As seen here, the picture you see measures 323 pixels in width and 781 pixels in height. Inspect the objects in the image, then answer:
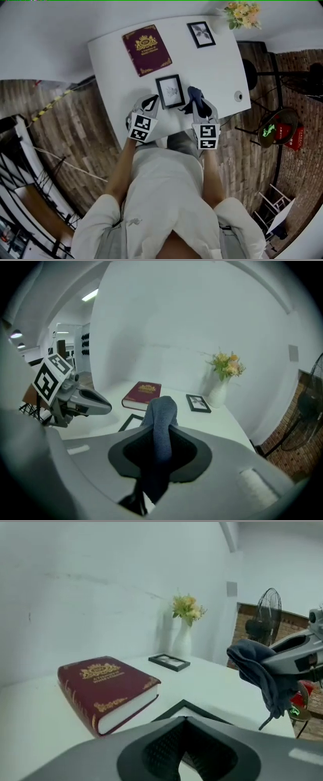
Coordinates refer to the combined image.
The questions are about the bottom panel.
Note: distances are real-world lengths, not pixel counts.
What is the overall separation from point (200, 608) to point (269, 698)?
51.4 cm

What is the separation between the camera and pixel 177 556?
0.577 meters

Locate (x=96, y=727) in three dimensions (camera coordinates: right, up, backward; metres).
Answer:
(-0.098, -0.104, -0.143)

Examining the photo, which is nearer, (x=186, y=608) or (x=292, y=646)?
(x=292, y=646)

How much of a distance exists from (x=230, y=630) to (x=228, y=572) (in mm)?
830

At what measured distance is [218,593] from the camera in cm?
119.0

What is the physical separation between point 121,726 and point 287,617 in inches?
85.27

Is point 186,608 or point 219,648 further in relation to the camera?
point 219,648

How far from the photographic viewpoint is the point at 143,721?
0.197 metres

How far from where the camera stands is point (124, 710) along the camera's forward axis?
188 mm

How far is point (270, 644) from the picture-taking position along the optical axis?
2.827ft

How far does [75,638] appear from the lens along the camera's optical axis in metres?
0.343

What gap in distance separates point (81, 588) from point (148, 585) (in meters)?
0.276

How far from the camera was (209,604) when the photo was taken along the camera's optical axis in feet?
3.454

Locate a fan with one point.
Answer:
(266, 616)

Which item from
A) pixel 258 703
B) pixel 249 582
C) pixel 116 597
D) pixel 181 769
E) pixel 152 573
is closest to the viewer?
pixel 181 769

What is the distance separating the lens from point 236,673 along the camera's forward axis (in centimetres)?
47.7

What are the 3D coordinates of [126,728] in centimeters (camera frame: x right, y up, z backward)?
(-6.4, -12.9, -17.7)
